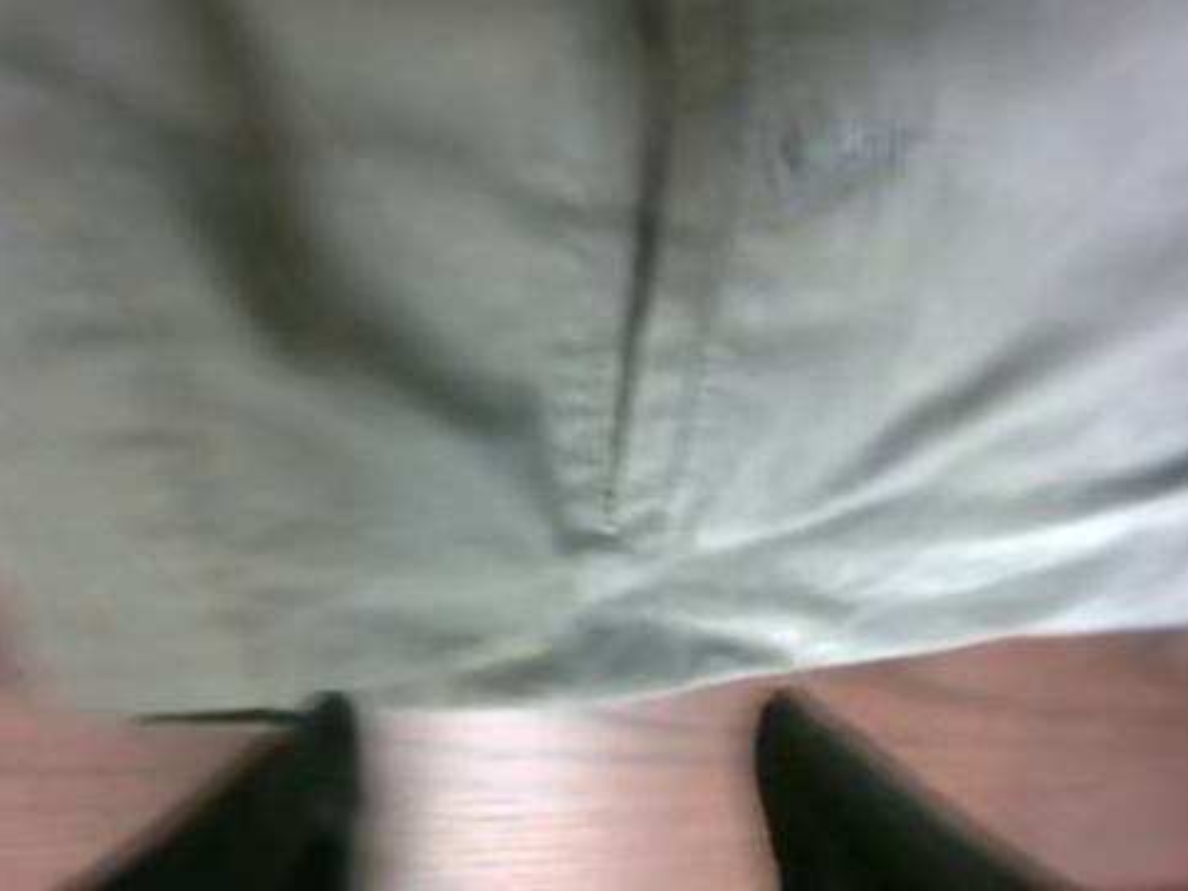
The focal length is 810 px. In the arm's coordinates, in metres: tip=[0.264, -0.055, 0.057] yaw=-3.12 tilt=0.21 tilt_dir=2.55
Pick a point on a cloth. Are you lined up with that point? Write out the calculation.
Cloth: pixel (483, 350)
Spot straight below the gripper: (490, 422)
Offset right in the picture ~ -0.001 m
Offset up in the picture ~ 0.015 m
Picture right, in the arm's axes = (cos(yaw), sin(yaw)) = (cos(-3.12), sin(-3.12)) = (-1.000, -0.022)
Picture up, in the arm's axes = (-sin(yaw), cos(yaw)) = (0.022, -1.000)
Move = offset right * picture right + offset up * picture up = -0.001 * (-1.000, -0.022) + 0.015 * (0.022, -1.000) = (0.001, -0.015) m
New position = tip + move = (0.264, -0.055) + (0.001, -0.015) = (0.265, -0.070) m
Length of the move = sqrt(0.001**2 + (-0.015)**2) = 0.015 m
Lined up (within 0.02 m)? 0.015 < 0.02, so yes
